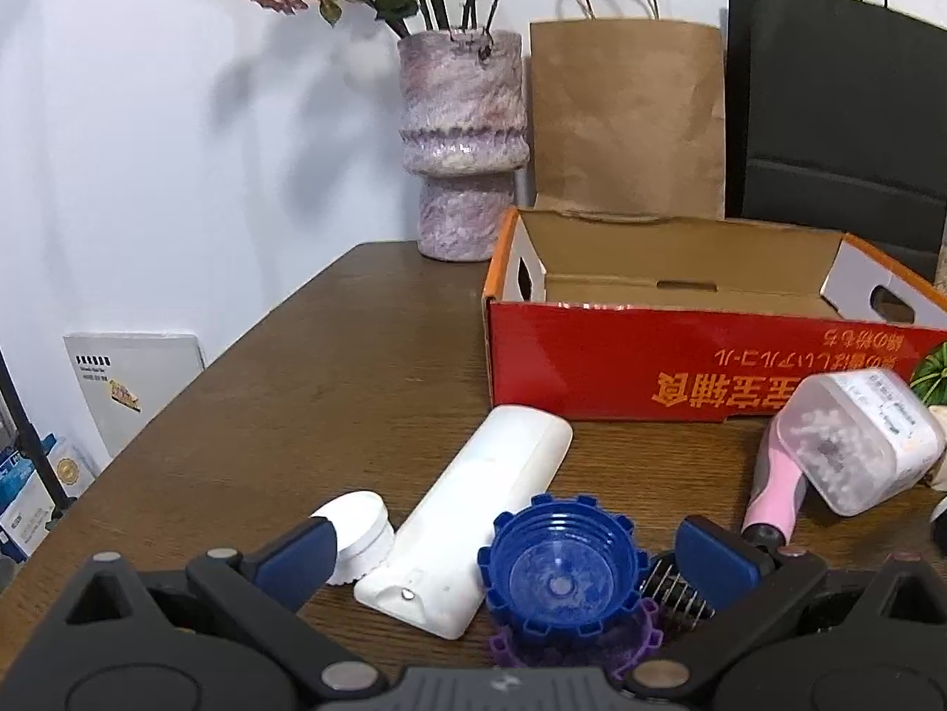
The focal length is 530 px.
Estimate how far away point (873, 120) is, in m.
0.394
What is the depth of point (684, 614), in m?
0.162
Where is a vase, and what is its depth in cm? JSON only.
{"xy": [461, 81], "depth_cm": 43.8}
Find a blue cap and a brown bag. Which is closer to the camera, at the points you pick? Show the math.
Blue cap: pixel (564, 568), depth: about 16.5 cm
Brown bag: pixel (627, 108), depth: about 48.4 cm
Compare the depths: 16.5 < 48.4
Closer to the camera: blue cap
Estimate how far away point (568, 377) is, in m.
0.277
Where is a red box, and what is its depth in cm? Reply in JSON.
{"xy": [659, 320], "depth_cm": 25.5}
